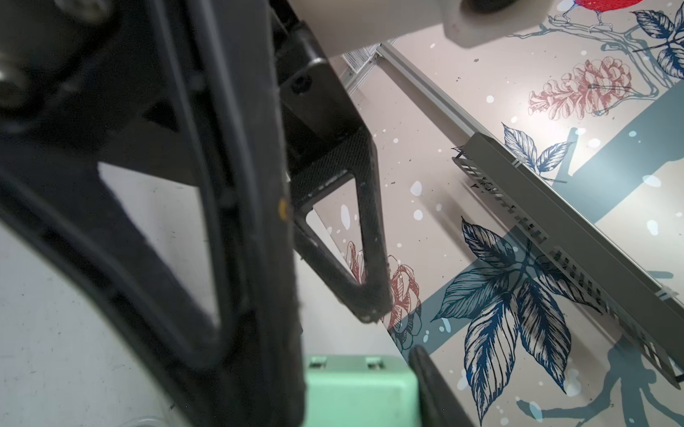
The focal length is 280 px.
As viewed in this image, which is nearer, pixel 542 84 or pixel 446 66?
pixel 542 84

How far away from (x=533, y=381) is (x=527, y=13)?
25.20 inches

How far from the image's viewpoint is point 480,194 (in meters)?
0.613

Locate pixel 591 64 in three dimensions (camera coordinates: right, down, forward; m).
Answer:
(0.500, -0.280, 0.534)

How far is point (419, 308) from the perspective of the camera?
645 millimetres

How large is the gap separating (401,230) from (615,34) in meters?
0.561

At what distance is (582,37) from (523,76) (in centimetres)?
11.9

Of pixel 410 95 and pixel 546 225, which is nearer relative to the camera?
pixel 546 225

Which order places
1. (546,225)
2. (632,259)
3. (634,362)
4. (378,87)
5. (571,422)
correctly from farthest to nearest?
(378,87) > (571,422) > (634,362) > (632,259) > (546,225)

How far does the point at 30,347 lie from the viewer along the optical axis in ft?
0.705

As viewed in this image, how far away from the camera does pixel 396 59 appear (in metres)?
0.713

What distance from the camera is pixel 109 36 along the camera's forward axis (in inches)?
1.78

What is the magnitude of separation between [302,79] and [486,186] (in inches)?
18.78

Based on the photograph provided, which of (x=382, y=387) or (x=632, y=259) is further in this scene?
(x=632, y=259)

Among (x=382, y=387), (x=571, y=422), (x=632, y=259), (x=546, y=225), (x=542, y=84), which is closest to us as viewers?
(x=382, y=387)

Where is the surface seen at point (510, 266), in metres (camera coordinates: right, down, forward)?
(0.345, 0.101, 0.570)

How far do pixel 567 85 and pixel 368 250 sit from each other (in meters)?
0.674

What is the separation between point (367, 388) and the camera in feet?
0.245

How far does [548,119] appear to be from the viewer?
22.09 inches

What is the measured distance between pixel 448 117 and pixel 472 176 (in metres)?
0.232

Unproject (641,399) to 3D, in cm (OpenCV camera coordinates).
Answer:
(48.6, 28.3, 45.6)

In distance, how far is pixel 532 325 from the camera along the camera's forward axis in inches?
21.27

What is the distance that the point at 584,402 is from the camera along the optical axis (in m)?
0.490
